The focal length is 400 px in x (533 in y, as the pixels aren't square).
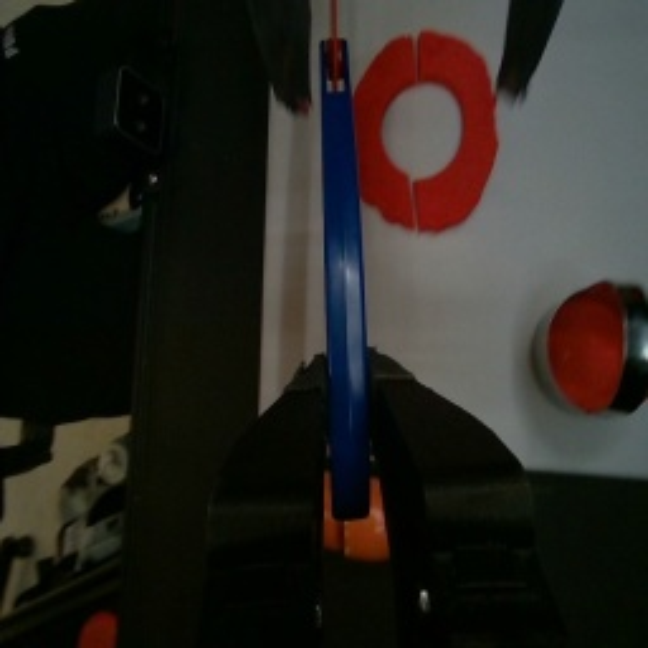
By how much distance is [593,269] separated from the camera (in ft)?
0.838

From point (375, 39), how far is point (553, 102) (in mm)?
137

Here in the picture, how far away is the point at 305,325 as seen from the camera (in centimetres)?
30.0

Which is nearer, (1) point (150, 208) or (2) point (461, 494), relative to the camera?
(2) point (461, 494)

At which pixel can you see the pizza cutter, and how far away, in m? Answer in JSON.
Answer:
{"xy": [345, 241], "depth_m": 0.123}

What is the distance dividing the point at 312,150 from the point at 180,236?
12.5 centimetres

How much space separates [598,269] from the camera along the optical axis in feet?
0.835

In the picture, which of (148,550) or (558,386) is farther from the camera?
(148,550)

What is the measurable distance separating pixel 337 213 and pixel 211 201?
239mm

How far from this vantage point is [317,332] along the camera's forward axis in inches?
11.68

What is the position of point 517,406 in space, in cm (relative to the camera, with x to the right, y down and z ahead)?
(12.5, 3.9, 25.5)

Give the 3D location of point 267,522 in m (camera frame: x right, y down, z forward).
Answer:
(-0.010, 0.027, 0.071)

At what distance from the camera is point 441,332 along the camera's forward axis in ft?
0.894

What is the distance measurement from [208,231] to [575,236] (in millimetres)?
273

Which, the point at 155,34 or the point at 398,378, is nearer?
the point at 398,378

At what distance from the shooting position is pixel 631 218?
0.254m

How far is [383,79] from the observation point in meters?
0.305

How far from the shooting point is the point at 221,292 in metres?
0.323
